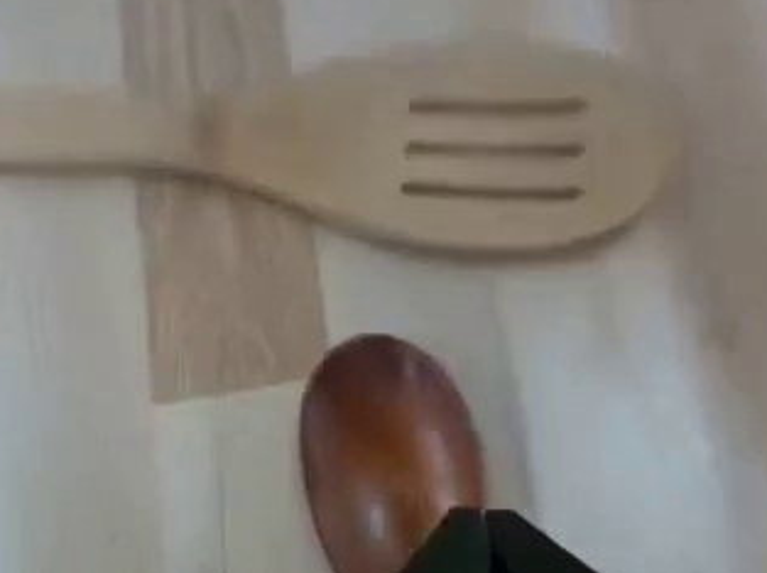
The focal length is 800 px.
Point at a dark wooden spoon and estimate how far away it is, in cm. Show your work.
Pixel: (390, 441)
Endpoints: (306, 490), (476, 434)
Size in pixels = sqrt((476 - 306)^2 + (490 - 434)^2) = 179 px
Physical size: about 4.0 cm
Depth = focal length * physical size / size in pixels = 800 * 4.0 / 179 = 17.9 cm
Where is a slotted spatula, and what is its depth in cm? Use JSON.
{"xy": [483, 148], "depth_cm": 20.4}
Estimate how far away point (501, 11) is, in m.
0.22
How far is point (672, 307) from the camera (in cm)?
19.8
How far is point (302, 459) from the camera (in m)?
0.18
